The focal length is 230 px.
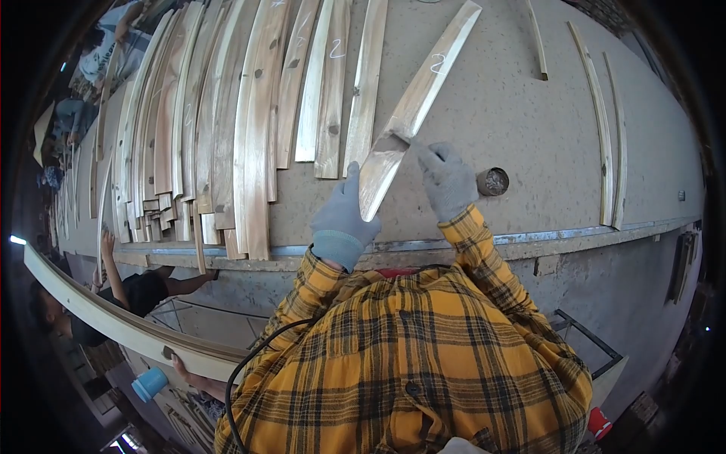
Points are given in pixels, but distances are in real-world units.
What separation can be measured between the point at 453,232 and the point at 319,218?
7.38 inches

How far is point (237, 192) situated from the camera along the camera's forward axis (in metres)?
0.449

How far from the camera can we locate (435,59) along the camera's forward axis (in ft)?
1.127

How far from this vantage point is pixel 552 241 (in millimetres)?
433

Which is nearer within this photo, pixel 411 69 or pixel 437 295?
pixel 437 295

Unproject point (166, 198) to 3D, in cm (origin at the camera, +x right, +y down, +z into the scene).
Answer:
(-48.2, -7.1, 40.5)

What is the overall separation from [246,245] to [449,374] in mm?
463

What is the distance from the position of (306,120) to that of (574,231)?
709 millimetres

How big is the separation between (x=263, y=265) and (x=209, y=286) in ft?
4.595

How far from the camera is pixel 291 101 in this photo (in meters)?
0.450

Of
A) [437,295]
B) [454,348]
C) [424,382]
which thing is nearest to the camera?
[424,382]

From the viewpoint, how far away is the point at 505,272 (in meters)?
0.315

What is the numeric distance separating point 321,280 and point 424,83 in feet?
1.188

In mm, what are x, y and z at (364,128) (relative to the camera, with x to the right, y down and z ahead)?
(-2, -201, 439)

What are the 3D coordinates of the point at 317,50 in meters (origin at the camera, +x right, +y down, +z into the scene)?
(-0.115, -0.421, 0.423)

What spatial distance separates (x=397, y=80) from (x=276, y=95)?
274 mm

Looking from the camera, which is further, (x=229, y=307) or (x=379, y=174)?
(x=229, y=307)

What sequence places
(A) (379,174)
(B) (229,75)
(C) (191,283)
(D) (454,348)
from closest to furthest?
(D) (454,348) < (A) (379,174) < (B) (229,75) < (C) (191,283)

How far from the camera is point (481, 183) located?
1.365ft

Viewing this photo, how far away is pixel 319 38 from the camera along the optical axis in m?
0.416

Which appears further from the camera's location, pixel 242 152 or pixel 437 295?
pixel 242 152

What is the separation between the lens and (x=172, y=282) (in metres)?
1.064

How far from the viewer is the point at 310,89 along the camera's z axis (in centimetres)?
44.2
